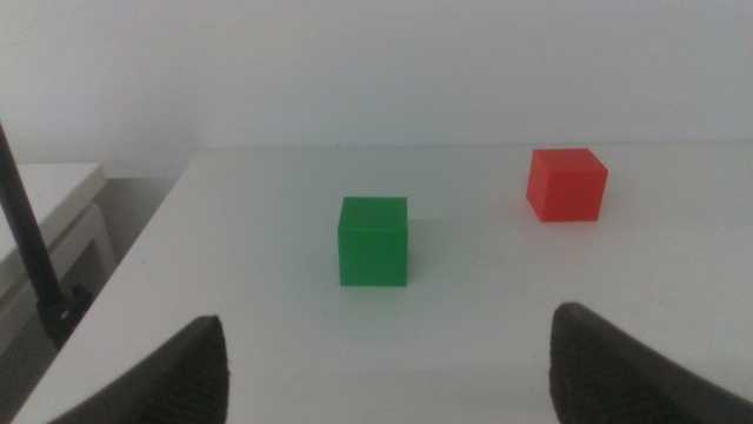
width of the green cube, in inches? That'd be about 2.0 inches.
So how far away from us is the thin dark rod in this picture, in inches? 14.8 inches, roughly.
